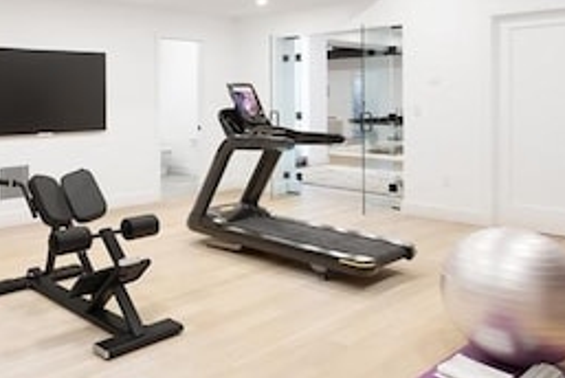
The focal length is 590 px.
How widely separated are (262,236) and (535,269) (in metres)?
2.31

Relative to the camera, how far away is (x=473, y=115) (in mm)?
6744

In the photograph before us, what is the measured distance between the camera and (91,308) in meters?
3.50

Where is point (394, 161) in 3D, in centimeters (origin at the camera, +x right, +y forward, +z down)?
(126, 770, -38)

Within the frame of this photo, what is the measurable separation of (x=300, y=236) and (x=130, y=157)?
3.00m

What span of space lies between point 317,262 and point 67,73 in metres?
3.61

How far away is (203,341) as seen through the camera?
3.44 meters

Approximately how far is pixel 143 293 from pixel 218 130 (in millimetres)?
4639

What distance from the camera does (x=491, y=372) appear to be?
128 inches

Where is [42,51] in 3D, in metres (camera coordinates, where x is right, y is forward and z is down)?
(-2.65, 6.04, -1.51)

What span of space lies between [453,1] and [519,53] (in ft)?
2.82

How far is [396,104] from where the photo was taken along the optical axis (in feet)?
24.4

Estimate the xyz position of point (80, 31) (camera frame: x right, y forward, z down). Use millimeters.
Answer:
(-2356, 6422, -1823)

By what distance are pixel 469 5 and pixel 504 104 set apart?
109 centimetres

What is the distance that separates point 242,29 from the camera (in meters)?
8.58

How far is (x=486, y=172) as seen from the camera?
6.74 m

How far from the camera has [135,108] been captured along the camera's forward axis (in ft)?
23.6

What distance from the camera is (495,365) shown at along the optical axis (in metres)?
3.45
